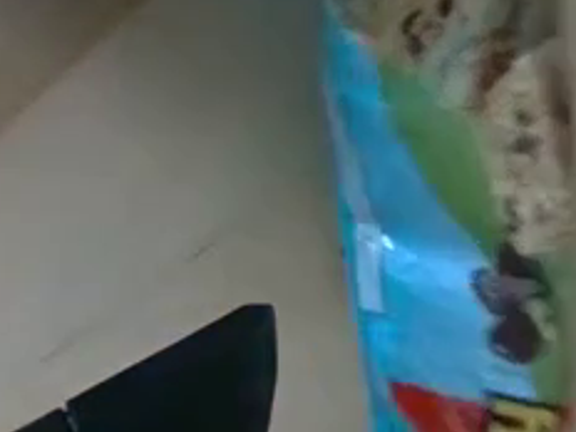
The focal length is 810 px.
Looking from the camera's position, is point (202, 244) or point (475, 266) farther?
point (202, 244)

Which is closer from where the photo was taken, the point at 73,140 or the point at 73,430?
the point at 73,430

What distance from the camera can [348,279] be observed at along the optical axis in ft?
0.42

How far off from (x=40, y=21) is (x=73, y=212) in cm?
3.1

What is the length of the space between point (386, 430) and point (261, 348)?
3.6cm

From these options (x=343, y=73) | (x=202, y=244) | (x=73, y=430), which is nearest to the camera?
(x=73, y=430)

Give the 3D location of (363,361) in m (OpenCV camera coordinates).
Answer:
(0.012, 0.023, 0.127)

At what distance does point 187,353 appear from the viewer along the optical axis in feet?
0.30

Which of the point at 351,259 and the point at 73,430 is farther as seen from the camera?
the point at 351,259

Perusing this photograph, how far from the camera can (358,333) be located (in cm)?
13.9

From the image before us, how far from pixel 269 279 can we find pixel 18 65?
0.05 metres

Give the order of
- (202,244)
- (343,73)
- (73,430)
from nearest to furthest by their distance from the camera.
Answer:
(73,430) → (343,73) → (202,244)

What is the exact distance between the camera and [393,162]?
11.1 cm

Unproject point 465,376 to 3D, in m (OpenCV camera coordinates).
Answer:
(0.026, 0.024, 0.116)

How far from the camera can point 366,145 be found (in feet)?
0.37

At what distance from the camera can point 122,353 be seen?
147 millimetres

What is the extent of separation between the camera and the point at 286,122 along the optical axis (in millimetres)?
135

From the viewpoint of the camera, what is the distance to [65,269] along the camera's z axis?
0.14 metres

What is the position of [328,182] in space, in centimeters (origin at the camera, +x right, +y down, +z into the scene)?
(0.7, -0.6, 13.6)

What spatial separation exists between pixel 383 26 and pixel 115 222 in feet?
0.20

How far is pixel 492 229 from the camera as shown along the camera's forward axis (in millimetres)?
110

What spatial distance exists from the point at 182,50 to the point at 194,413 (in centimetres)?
7.1
